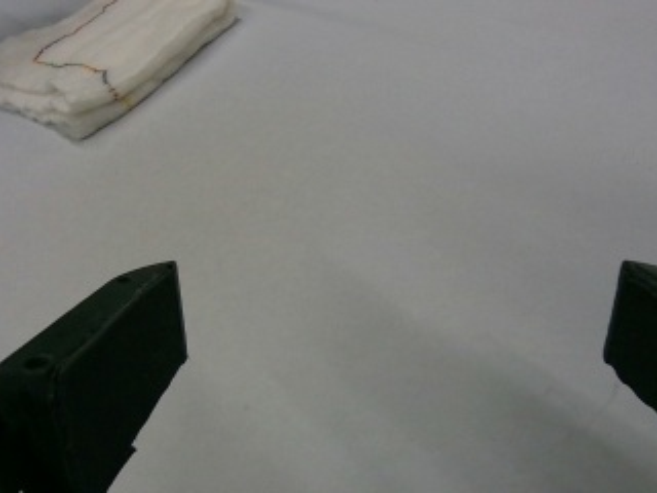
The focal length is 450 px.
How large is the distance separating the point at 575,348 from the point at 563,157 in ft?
0.262

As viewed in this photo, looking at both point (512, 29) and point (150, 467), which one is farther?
point (512, 29)

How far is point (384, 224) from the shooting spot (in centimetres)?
17.0

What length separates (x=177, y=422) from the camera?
0.143 metres

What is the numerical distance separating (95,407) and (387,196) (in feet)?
0.435

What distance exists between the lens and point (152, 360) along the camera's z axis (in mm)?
82

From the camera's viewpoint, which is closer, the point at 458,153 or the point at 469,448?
the point at 469,448

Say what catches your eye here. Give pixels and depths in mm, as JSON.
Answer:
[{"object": "folded white cloth", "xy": [103, 56], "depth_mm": 278}]

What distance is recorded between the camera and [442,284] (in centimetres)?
14.9

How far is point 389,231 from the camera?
0.550 feet

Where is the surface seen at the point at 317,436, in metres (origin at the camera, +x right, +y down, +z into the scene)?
(-0.003, 0.055, 0.130)

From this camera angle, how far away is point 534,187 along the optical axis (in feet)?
0.535

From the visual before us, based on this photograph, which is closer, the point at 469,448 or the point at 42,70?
the point at 469,448

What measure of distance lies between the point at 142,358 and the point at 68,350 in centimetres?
1.7

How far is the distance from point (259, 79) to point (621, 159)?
186 mm

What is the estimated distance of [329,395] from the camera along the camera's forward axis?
13.6 cm

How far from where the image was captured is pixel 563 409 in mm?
117

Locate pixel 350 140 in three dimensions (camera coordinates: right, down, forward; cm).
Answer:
(1.0, -4.8, 20.4)
